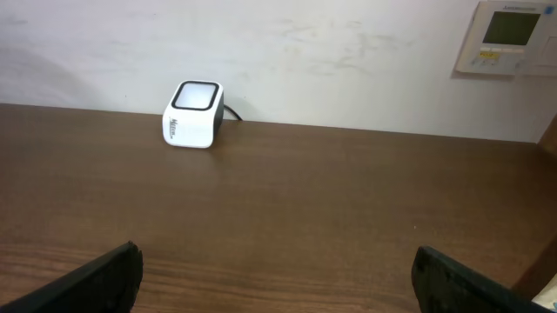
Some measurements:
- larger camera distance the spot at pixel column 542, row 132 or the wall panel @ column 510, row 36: The spot at pixel column 542, row 132
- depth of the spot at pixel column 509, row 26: 52.7 cm
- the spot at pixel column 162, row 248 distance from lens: 30.8 cm
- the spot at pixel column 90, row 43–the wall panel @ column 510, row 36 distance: 82.7 cm
